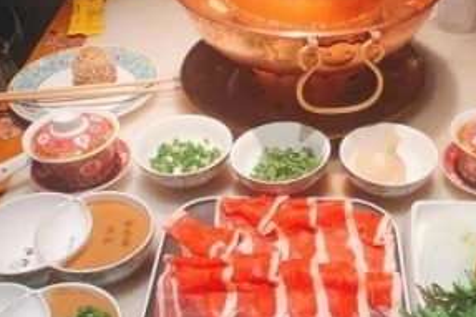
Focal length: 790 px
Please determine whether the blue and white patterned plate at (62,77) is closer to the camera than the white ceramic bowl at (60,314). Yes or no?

no

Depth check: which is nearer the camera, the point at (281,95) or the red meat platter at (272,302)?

red meat platter at (272,302)

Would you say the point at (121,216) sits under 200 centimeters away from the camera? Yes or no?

yes

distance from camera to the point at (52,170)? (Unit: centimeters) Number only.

83.9

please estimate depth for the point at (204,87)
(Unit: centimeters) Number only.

99.0

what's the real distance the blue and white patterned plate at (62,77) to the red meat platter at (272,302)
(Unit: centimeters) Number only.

49.6

